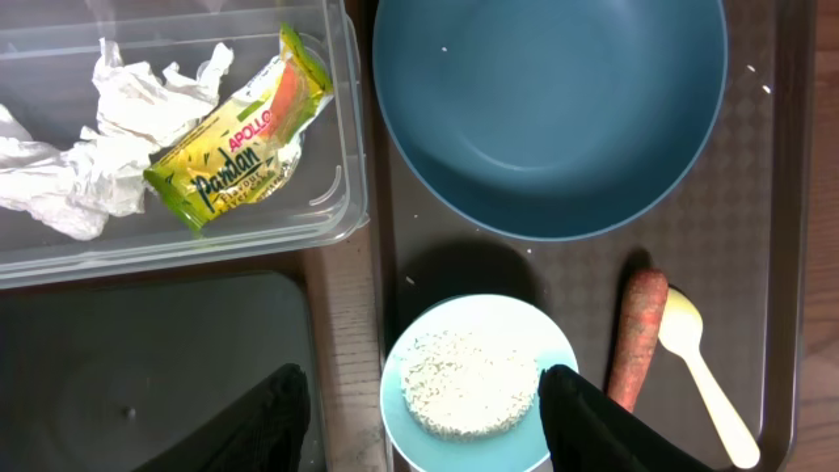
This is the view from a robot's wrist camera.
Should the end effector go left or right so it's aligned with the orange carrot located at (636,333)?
Right
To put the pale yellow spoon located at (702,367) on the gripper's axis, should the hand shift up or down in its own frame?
Down
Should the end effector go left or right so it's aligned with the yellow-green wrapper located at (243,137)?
Left
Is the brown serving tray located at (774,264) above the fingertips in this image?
Yes
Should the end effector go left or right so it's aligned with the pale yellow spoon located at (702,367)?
Right
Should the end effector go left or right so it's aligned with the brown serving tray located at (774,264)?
Right
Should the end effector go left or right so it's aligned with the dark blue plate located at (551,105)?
Right
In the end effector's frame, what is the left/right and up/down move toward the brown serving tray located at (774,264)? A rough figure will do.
Right by 26 cm and down by 8 cm
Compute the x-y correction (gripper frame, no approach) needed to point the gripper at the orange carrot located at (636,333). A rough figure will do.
Right by 14 cm and down by 11 cm
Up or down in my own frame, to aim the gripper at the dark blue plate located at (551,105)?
Up
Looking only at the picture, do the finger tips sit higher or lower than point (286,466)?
Higher
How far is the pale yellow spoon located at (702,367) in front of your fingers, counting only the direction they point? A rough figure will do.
17 cm
